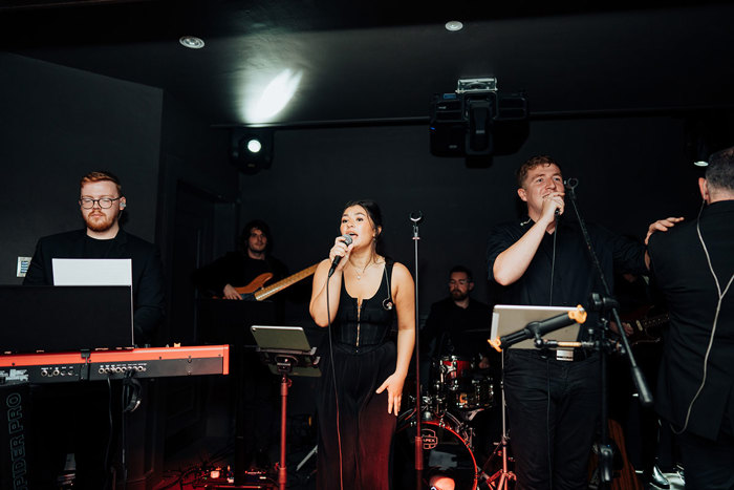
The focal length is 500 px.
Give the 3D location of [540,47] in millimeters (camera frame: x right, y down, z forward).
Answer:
(1307, -1484, 3756)

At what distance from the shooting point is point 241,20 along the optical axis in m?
3.41

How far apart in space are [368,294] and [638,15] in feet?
8.49

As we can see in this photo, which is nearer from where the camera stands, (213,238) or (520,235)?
(520,235)

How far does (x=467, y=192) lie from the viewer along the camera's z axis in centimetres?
571

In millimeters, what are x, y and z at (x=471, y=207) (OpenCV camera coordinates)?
(1191, -431, 5691)

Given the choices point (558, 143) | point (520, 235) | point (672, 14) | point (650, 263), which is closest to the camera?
point (650, 263)

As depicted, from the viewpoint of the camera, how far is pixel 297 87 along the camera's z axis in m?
4.55

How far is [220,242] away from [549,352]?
173 inches

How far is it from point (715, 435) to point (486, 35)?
284 cm

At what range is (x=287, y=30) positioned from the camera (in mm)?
3535

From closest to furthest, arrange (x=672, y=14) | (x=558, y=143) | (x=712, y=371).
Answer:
(x=712, y=371), (x=672, y=14), (x=558, y=143)

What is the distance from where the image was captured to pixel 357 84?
177 inches

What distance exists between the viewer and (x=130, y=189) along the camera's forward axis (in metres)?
4.18

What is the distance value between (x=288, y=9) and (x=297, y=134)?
2770mm

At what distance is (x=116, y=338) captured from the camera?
2230 millimetres

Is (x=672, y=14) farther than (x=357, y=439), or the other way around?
(x=672, y=14)

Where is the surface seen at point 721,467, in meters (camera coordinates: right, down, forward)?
(1.34, 0.84, 1.88)

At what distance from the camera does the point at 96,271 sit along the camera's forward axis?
2.54 m

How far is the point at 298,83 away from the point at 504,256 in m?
2.85

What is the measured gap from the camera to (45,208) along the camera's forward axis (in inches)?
151

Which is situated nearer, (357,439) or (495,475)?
(357,439)

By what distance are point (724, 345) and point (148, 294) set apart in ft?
9.11
